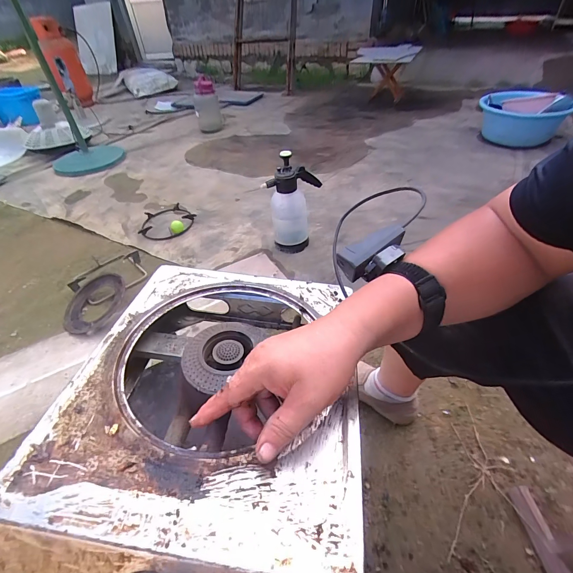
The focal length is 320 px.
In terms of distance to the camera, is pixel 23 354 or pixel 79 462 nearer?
pixel 79 462

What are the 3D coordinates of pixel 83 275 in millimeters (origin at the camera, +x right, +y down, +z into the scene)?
(-719, -37, 1125)

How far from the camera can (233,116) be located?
7.249 feet

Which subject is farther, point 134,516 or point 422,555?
point 422,555

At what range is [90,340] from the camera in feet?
3.07

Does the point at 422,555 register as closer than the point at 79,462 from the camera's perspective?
No

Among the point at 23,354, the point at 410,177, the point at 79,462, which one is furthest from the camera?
the point at 410,177

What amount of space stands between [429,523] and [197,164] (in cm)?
183.6

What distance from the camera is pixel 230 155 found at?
1831mm

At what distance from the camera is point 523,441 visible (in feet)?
2.16

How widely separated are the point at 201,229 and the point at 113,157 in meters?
1.01

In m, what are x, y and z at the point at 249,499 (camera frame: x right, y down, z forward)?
(-0.029, 0.166, 0.247)

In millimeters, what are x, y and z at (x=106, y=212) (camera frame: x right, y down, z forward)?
(-840, -346, 1480)

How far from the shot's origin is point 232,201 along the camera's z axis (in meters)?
1.46

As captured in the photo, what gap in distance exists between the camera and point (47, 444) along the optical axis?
0.27m

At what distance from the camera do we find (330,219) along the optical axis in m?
1.26

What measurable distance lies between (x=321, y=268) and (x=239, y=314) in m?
0.60

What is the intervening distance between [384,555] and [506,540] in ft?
0.70

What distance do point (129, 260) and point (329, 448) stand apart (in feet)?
3.68

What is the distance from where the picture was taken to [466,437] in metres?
0.68

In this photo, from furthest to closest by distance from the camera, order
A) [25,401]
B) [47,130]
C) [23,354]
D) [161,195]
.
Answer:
1. [47,130]
2. [161,195]
3. [23,354]
4. [25,401]

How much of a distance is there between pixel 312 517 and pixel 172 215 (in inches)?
53.48

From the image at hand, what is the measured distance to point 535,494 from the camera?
0.59 meters
